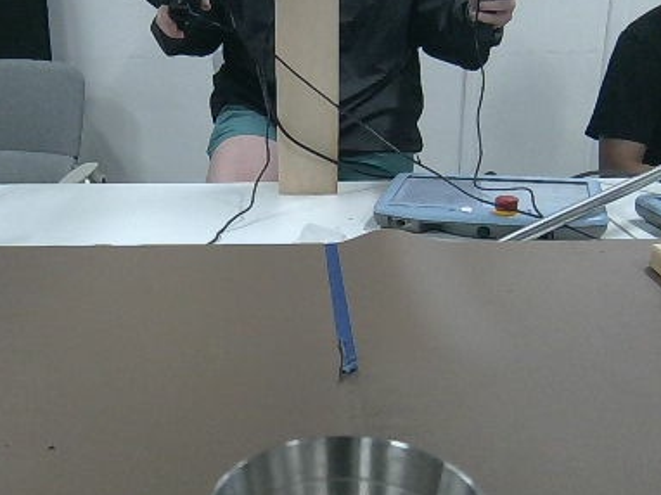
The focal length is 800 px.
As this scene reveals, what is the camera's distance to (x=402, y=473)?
15.2 centimetres

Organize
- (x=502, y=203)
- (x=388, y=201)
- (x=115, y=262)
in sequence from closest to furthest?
1. (x=115, y=262)
2. (x=502, y=203)
3. (x=388, y=201)

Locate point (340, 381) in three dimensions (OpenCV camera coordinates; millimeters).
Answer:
(5, 73, 436)

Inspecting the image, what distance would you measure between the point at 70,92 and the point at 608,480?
2.083 meters

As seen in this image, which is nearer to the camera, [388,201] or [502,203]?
[502,203]

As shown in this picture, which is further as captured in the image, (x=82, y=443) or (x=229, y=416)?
(x=229, y=416)

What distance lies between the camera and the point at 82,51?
94.75 inches

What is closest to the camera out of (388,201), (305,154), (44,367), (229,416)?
(229,416)

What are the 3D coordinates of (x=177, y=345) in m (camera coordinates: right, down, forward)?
(-0.092, 0.059, 0.479)

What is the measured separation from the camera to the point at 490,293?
0.564m

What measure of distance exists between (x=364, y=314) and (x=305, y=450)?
37.5 cm

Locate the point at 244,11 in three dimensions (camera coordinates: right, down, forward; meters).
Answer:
(-0.167, -0.456, 1.582)

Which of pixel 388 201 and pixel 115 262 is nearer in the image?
pixel 115 262

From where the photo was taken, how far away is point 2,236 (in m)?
1.063

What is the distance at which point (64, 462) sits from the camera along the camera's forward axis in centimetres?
35.6

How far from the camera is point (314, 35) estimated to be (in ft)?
3.987

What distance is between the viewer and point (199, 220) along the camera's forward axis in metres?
1.137

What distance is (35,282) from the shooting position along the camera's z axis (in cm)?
58.1

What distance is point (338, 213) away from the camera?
3.828 ft

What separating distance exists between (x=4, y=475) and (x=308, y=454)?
9.68 inches

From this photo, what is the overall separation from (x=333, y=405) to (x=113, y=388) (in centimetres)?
11.9

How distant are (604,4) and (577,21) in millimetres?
91

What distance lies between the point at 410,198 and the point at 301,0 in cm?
33.6
